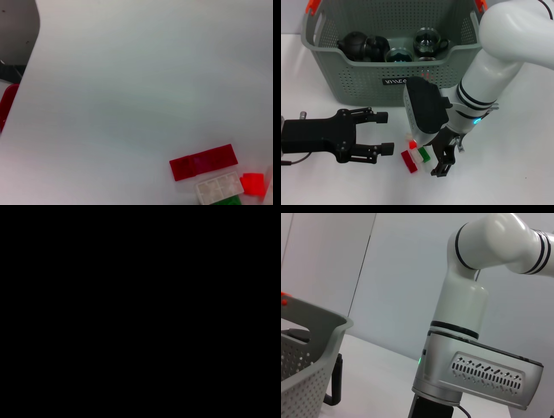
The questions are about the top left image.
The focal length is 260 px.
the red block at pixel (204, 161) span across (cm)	1.6
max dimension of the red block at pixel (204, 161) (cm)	5.0
